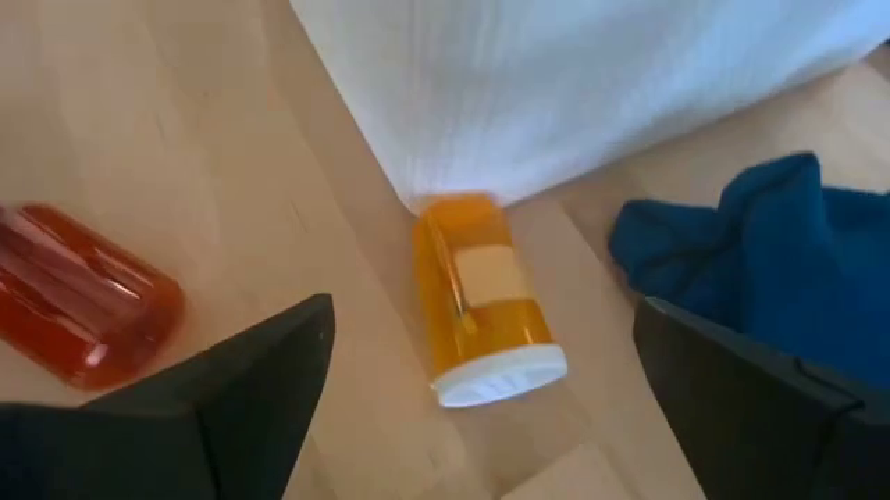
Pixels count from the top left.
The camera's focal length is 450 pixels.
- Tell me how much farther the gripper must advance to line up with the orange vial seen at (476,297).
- approx. 3.5 cm
